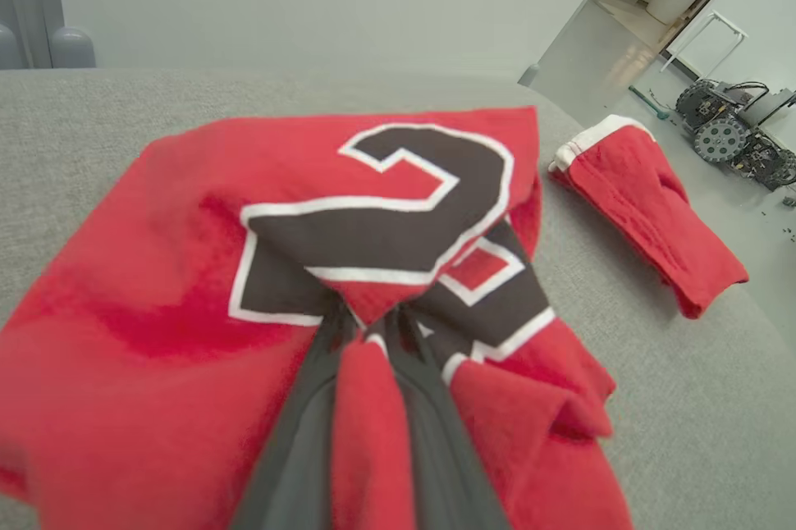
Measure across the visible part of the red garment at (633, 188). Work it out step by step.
Physical size ≈ 15.5 cm
Edge pixels: (581, 133), (727, 287)
Apparent size = sqrt((727 - 581)^2 + (287 - 133)^2) = 212 px
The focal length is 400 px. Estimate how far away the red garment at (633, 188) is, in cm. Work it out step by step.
Depth = focal length * physical size / apparent size = 400 * 15.5 / 212 = 29.2 cm
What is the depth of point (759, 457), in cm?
25.3
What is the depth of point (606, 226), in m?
0.320
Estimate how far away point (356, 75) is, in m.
0.336
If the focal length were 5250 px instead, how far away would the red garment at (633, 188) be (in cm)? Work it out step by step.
Depth = focal length * physical size / apparent size = 5250 * 15.5 / 212 = 383.8 cm
